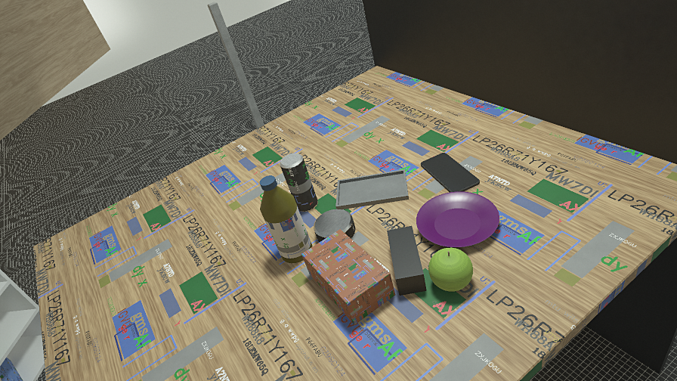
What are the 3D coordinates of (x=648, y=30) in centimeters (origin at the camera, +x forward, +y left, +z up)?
(79.0, -55.4, 28.5)

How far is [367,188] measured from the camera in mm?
1035

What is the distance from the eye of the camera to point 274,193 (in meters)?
0.82

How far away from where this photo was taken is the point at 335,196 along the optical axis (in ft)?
3.43

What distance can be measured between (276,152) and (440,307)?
70.0cm

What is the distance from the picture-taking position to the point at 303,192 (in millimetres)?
988

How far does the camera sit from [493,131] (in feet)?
3.61

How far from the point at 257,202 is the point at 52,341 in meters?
0.51

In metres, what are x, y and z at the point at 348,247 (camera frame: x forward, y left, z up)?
(0.820, -0.019, -0.106)

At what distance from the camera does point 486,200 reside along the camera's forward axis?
2.915 ft

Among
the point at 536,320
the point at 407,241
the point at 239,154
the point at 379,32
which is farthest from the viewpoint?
the point at 379,32

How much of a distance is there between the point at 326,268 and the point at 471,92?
73.1 cm

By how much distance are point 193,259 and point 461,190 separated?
609 millimetres

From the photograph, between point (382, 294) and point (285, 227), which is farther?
point (285, 227)

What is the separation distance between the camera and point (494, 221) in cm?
84.4

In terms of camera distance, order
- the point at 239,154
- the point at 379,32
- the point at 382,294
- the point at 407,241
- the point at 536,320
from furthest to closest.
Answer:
the point at 379,32, the point at 239,154, the point at 407,241, the point at 382,294, the point at 536,320

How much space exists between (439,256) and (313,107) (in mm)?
823

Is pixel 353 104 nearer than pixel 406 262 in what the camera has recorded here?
No

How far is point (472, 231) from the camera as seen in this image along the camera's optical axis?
0.85m

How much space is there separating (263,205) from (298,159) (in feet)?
0.53

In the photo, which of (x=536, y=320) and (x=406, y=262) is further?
(x=406, y=262)

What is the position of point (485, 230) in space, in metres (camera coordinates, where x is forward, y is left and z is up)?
(0.839, -0.278, -0.075)

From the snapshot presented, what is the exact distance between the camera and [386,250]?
0.87 metres
